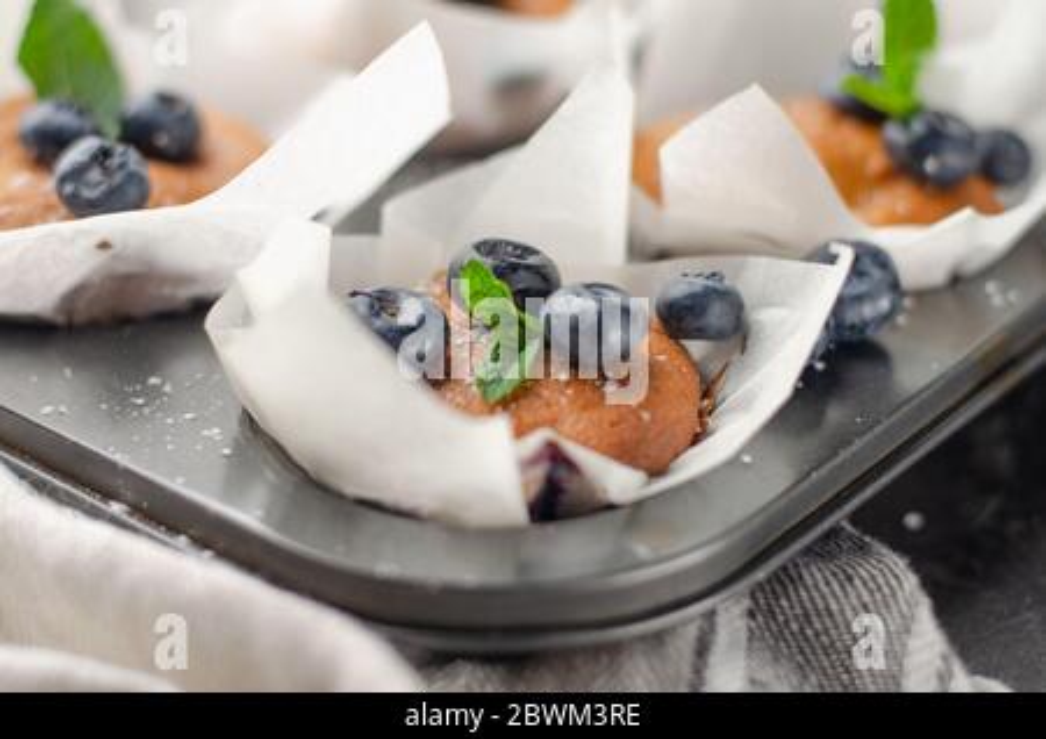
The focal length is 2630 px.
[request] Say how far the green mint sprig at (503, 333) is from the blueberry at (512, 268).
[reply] 0.6 in.
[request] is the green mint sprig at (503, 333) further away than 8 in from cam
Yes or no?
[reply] Yes.
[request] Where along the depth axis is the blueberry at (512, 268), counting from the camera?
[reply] 15.9 in.
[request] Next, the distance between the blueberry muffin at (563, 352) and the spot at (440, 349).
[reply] 0.7 in.
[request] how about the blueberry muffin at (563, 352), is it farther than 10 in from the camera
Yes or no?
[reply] Yes.
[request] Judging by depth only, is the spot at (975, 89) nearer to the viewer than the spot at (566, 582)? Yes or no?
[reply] No.
